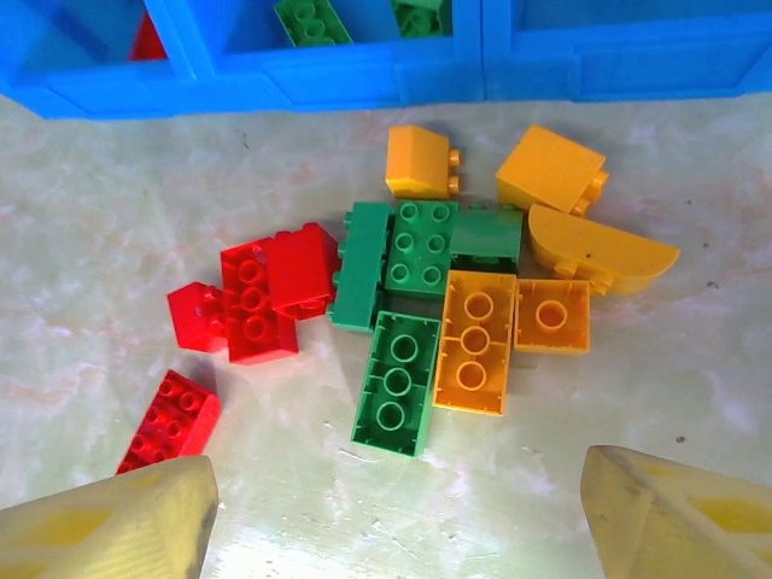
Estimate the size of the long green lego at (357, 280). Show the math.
Physical span ~ 6.3 cm
Edge pixels: (350, 328), (371, 203)
Span in the image = sqrt((371 - 350)**2 + (328 - 203)**2) = 127 px
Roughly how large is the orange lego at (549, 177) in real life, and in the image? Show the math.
Physical span ~ 4.7 cm
Edge pixels: (508, 159), (597, 199)
Span in the image = sqrt((597 - 508)**2 + (199 - 159)**2) = 98 px
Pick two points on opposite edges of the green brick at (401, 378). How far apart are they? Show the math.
Physical span ~ 6.3 cm
Edge pixels: (386, 449), (415, 316)
Span in the image = sqrt((415 - 386)**2 + (449 - 316)**2) = 136 px
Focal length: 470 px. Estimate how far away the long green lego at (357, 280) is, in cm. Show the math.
Depth = focal length * physical span / span in the image = 470 * 6.3 / 127 = 23.3 cm
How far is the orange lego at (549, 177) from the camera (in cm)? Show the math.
Depth = focal length * physical span / span in the image = 470 * 4.7 / 98 = 22.5 cm
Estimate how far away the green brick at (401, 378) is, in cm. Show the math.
Depth = focal length * physical span / span in the image = 470 * 6.3 / 136 = 21.8 cm
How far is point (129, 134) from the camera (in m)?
0.334
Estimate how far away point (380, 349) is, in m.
0.232
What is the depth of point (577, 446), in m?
0.213
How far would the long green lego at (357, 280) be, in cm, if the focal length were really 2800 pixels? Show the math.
Depth = focal length * physical span / span in the image = 2800 * 6.3 / 127 = 138.9 cm
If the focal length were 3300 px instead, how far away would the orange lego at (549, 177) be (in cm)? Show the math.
Depth = focal length * physical span / span in the image = 3300 * 4.7 / 98 = 158.3 cm
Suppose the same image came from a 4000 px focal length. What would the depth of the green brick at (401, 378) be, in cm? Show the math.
Depth = focal length * physical span / span in the image = 4000 * 6.3 / 136 = 185.3 cm
